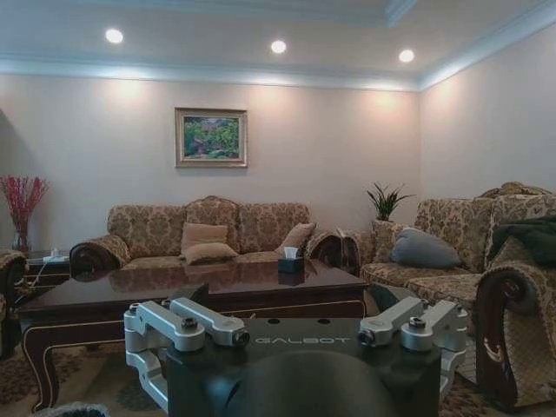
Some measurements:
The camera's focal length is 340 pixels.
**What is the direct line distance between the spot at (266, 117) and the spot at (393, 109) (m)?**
1.63

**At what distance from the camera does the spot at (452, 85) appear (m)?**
3.75

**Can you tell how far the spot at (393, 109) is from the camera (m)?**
4.23

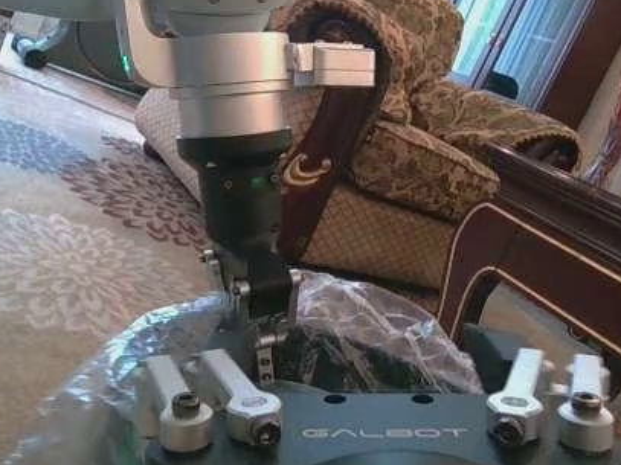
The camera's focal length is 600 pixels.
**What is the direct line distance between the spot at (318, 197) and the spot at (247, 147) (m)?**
1.12

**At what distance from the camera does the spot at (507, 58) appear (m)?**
3.34

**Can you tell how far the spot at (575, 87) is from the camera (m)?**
3.12

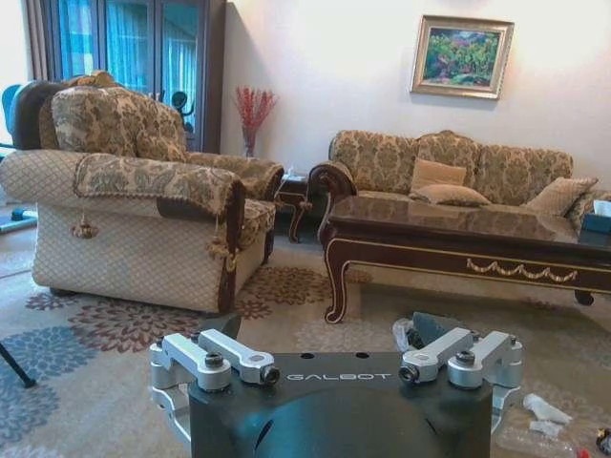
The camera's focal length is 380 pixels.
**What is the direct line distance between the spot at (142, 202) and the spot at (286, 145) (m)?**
2.45

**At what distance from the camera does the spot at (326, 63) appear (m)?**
3.52

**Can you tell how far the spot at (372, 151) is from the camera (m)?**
3.35

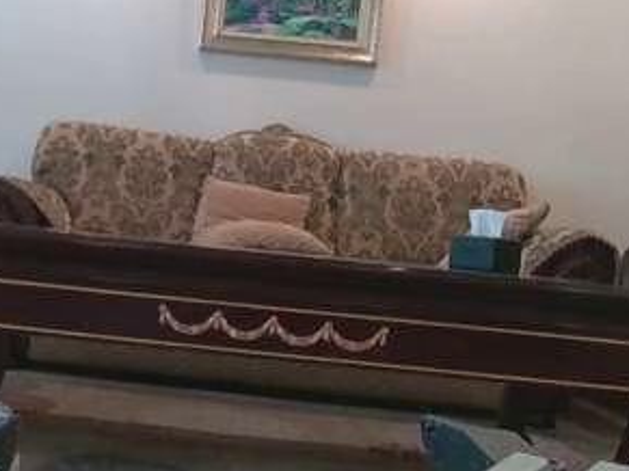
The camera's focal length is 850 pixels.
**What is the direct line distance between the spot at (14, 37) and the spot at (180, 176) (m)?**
1.07

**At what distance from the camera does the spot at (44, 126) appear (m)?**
3.73

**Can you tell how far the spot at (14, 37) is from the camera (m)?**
3.72

